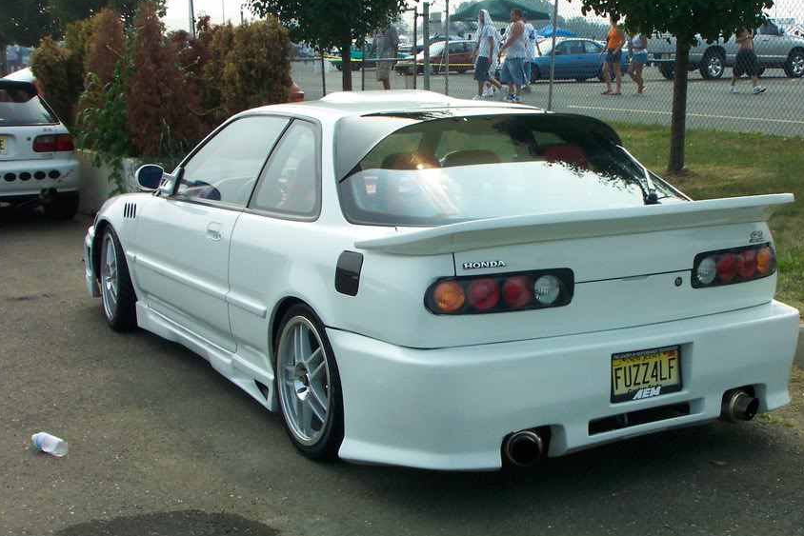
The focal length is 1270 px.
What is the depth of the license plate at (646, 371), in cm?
428.8
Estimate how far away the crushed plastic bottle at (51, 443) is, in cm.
486.8
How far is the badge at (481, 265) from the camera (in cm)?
402.9
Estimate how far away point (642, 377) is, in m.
4.278
